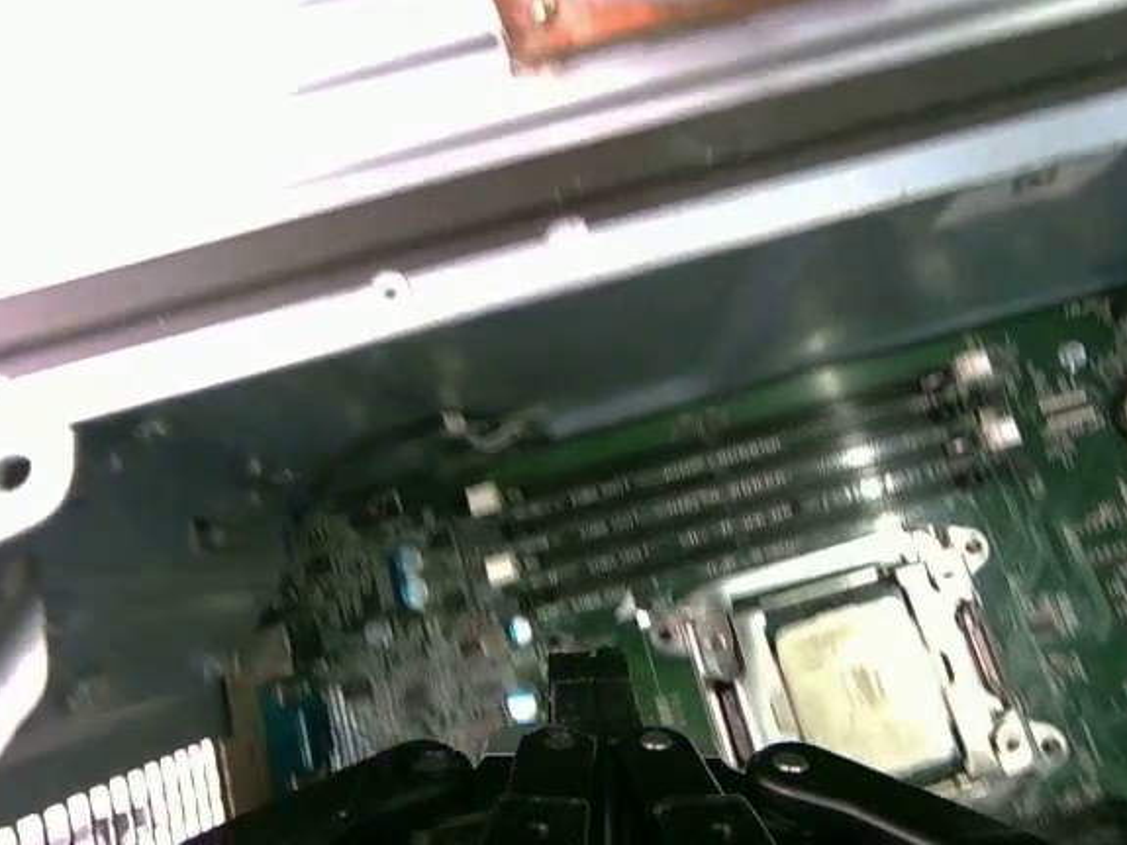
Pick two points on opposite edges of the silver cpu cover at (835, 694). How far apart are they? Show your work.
Physical size ~ 8.1 cm
Endpoints: (716, 733), (990, 645)
Size in the image = sqrt((990 - 716)**2 + (733 - 645)**2) = 288 px
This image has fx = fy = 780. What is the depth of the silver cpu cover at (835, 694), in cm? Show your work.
Depth = focal length * physical size / size in the image = 780 * 8.1 / 288 = 21.9 cm
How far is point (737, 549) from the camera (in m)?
0.229
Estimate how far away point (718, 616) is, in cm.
22.2
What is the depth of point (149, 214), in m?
0.284
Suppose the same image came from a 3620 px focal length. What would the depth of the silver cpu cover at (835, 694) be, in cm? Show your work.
Depth = focal length * physical size / size in the image = 3620 * 8.1 / 288 = 101.8 cm
